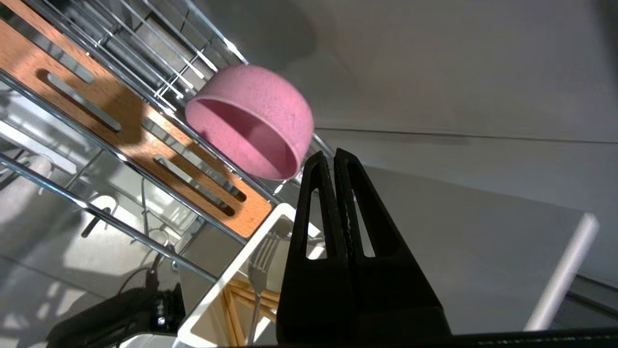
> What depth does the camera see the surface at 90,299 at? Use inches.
31.5 in.
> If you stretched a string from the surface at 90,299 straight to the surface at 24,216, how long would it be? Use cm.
25.6 cm.
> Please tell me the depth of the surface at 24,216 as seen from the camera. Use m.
0.752 m.
